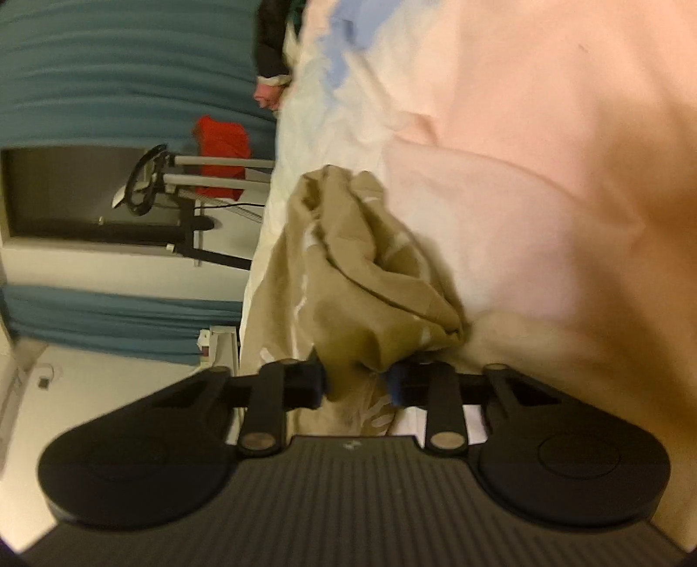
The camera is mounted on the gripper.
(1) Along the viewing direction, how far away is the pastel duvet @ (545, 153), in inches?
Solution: 3.2 inches
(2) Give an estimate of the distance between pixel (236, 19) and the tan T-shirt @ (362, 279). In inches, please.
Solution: 59.2 inches
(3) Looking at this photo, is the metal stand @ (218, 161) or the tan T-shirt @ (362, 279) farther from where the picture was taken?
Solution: the metal stand
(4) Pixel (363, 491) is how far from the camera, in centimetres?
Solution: 4.5 centimetres
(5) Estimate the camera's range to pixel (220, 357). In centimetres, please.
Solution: 156.5 centimetres
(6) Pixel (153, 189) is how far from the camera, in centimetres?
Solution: 83.8 centimetres
